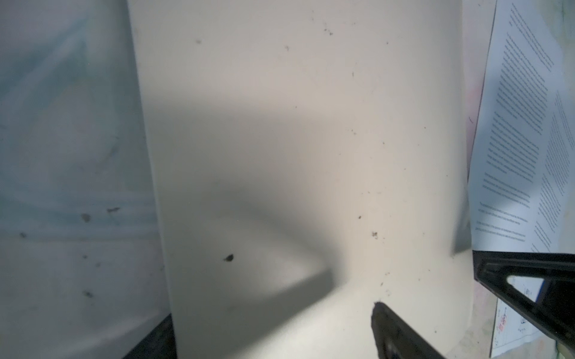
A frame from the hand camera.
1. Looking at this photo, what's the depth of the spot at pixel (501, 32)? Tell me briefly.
Along the camera's viewing axis, the spot at pixel (501, 32) is 22.1cm out.
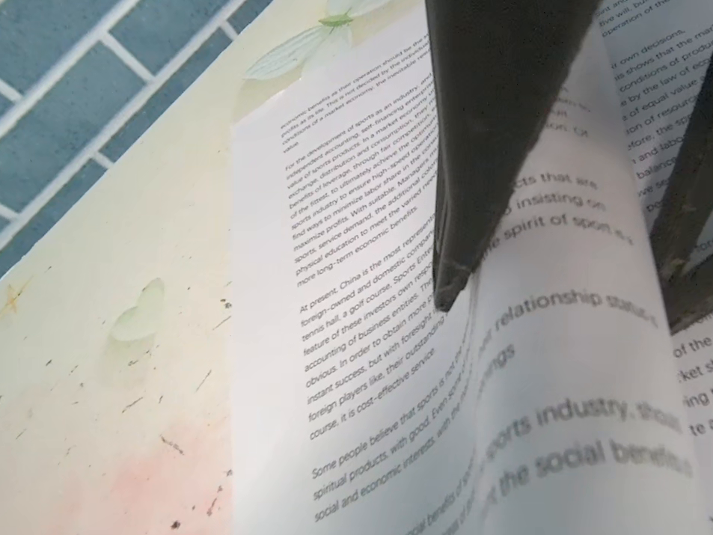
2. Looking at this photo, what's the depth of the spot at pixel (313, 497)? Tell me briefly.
Along the camera's viewing axis, the spot at pixel (313, 497) is 16.0cm out.
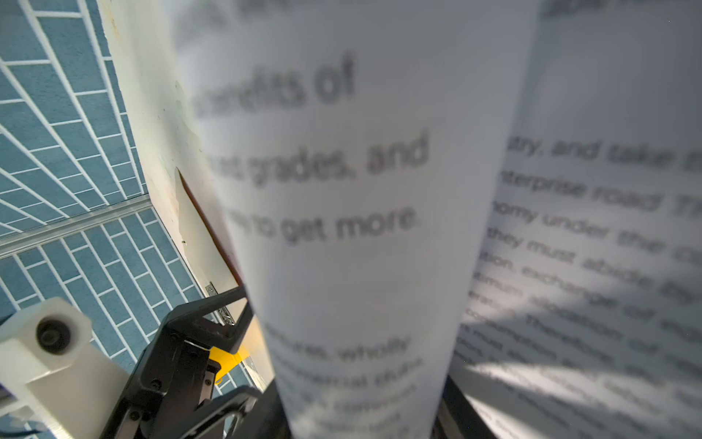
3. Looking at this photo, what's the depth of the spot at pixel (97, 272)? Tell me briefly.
Along the camera's viewing axis, the spot at pixel (97, 272) is 68.1cm out.
